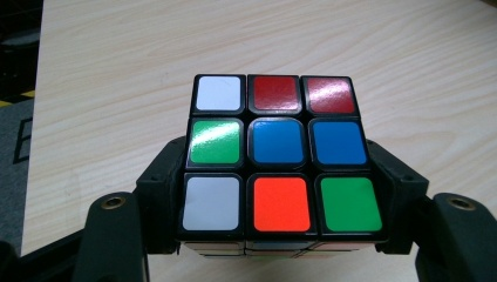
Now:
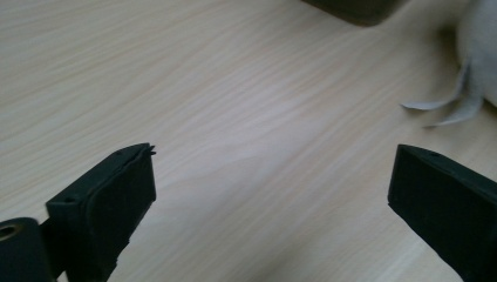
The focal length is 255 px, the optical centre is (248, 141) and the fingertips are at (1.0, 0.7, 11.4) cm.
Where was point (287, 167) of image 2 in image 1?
[483, 147]
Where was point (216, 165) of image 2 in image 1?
[410, 131]
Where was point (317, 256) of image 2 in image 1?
out of view
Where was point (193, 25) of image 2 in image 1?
[367, 8]
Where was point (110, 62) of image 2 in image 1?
[294, 29]
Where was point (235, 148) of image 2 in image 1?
[426, 121]
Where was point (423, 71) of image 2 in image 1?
out of view
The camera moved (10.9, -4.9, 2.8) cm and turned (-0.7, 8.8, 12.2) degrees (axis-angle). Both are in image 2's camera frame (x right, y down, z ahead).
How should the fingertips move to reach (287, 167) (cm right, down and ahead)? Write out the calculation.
Match in image 1: (483, 147)
Lens distortion: small
Without the rotation = (483, 147) rotated by (0.7, -8.8, -12.2) degrees = (416, 103)
Disparity in x = 416 - 287 = 129 px
Pixels from centre = 416 - 248 = 168 px
Depth = (focal length * move right - pixels from centre * move ahead) / disparity = (255 * 10.9 - 168 * 2.8) / 129 = (2779.5 - 470.4) / 129 = 2309.1 / 129 = 17.9 cm
Right of the camera = (x - centre x) * depth / focal length = (287 - 248) * 17.9 / 255 = 2.7 cm
Down from the camera = (y - centre y) * depth / focal length = (167 - 141) * 17.9 / 255 = 1.8 cm
From the fingertips = (right, down, depth) - fingertips = (2.7, 1.8, 17.9) - (1.0, 0.7, 11.4) = (1.7, 1.1, 6.5) cm
If I closed now, would that point be between the fingertips? no
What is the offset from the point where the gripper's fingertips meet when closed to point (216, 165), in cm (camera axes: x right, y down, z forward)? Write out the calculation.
Match in image 1: (410, 131)
Lens distortion: small
Without the rotation = (410, 131) rotated by (0.7, -8.8, -12.2) degrees = (354, 101)
Disparity in x = 354 - 216 = 138 px
Pixels from centre = 354 - 248 = 106 px
Depth = (focal length * move right - pixels from centre * move ahead) / disparity = (255 * 10.9 - 106 * 2.8) / 138 = (2779.5 - 296.8) / 138 = 2482.7 / 138 = 18.0 cm
Right of the camera = (x - centre x) * depth / focal length = (216 - 248) * 18.0 / 255 = -2.3 cm
Down from the camera = (y - centre y) * depth / focal length = (165 - 141) * 18.0 / 255 = 1.7 cm
From the fingertips = (right, down, depth) - fingertips = (-2.3, 1.7, 18.0) - (1.0, 0.7, 11.4) = (-3.3, 1.0, 6.6) cm
If I closed now, would that point be between the fingertips? no
